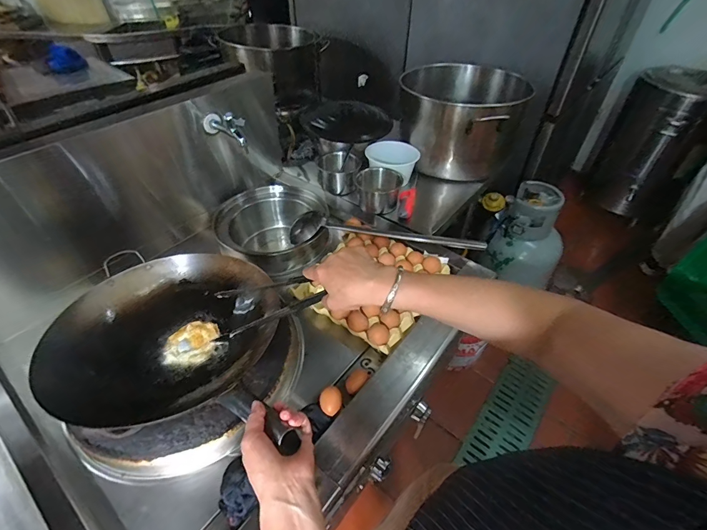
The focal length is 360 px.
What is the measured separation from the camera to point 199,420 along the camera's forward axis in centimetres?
57.3

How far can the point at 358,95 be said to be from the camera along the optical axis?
165.0cm

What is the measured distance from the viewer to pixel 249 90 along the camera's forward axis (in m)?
1.143

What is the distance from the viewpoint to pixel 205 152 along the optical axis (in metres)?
1.158

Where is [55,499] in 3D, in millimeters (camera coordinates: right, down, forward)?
(-438, 344, 533)

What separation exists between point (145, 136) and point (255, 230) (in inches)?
15.84

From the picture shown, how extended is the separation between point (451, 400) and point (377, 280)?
1.212 meters

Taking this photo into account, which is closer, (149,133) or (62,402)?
(62,402)

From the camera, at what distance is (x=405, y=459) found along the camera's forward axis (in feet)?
4.070

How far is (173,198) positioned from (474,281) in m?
0.995

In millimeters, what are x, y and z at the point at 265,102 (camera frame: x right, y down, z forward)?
(-281, -521, 1162)

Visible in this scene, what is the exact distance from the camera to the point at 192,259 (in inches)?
29.99

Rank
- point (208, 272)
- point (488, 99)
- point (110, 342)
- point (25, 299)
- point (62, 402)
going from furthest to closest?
point (488, 99)
point (25, 299)
point (208, 272)
point (110, 342)
point (62, 402)

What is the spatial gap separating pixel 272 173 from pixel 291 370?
2.492 ft

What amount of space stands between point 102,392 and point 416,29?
1.654 meters

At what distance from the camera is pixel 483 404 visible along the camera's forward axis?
4.717 ft

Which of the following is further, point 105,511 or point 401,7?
point 401,7

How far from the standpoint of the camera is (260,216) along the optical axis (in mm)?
1025

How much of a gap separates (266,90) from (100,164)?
520 millimetres

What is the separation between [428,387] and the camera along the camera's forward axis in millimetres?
1473

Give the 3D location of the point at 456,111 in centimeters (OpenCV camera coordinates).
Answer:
(29.7, -44.4, 105.0)

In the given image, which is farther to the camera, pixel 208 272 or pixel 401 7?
pixel 401 7

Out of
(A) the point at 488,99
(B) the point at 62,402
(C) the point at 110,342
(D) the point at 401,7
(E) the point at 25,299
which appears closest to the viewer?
(B) the point at 62,402
